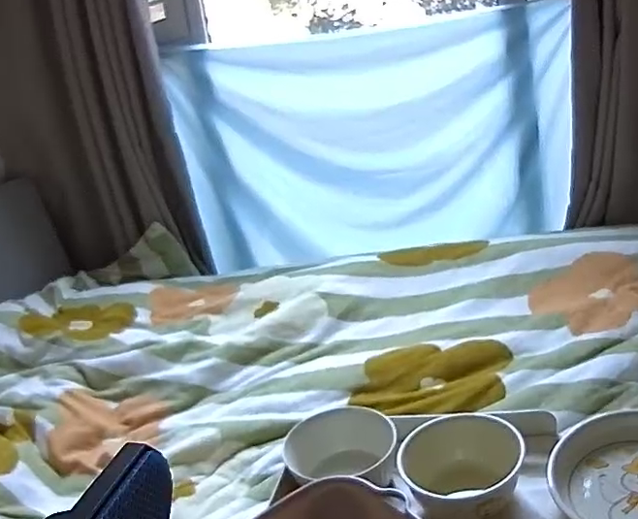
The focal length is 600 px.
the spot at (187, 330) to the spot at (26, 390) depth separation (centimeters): 22
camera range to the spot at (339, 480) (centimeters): 50
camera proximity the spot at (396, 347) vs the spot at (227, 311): spot at (396, 347)
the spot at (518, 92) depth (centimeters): 153
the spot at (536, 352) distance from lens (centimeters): 100
